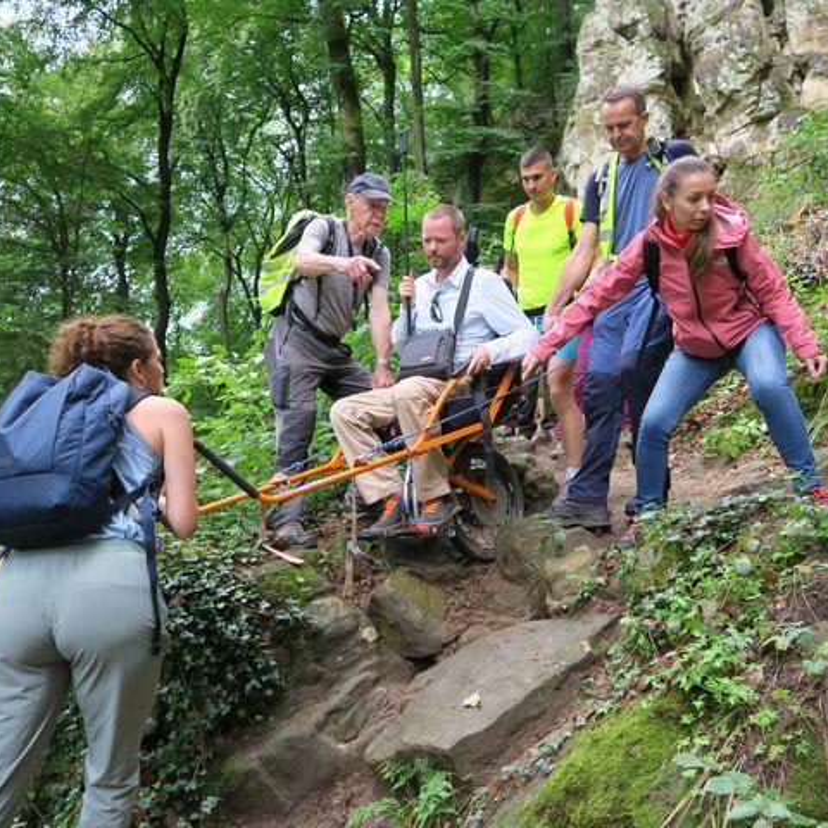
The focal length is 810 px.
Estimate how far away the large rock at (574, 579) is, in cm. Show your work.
Endpoints: (597, 551), (549, 613)
True span ≈ 41.0 cm
Span in the image = √((597 − 549)² + (613 − 551)²) = 78 px
Distance from the camera = focal length × true span ÷ span in the image = 810 × 41.0 ÷ 78 = 425.8 cm
